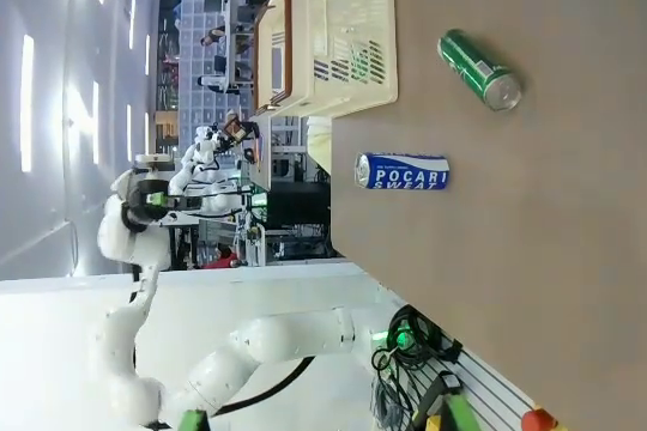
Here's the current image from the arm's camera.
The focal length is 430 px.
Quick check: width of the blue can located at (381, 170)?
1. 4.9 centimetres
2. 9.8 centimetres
1
